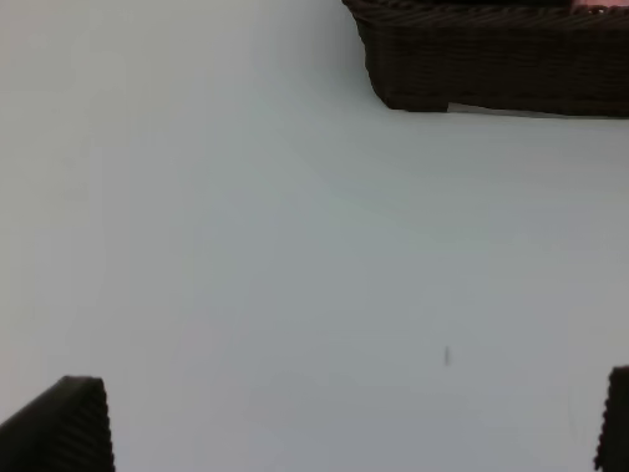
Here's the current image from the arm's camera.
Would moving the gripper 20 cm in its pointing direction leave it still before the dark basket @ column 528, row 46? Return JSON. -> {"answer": true}
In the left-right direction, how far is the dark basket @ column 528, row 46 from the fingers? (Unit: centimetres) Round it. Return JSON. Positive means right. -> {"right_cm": 12}
